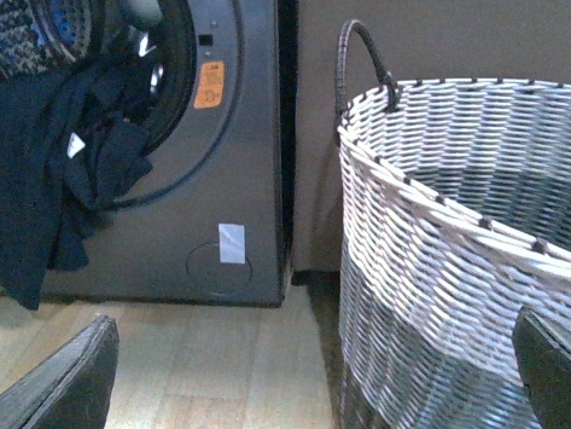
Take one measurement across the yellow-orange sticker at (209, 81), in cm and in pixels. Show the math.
Actual size ≈ 5.8 cm
Opposite edges: (207, 108), (212, 62)
Size in the image = √((212 − 207)² + (108 − 62)²) = 46 px
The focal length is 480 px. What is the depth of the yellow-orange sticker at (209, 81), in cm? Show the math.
Distance = focal length × actual size / size in the image = 480 × 5.8 / 46 = 60.5 cm
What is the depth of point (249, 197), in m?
0.681
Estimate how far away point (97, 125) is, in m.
0.654
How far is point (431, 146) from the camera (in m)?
0.605
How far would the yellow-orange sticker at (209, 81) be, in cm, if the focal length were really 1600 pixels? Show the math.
Distance = focal length × actual size / size in the image = 1600 × 5.8 / 46 = 201.7 cm
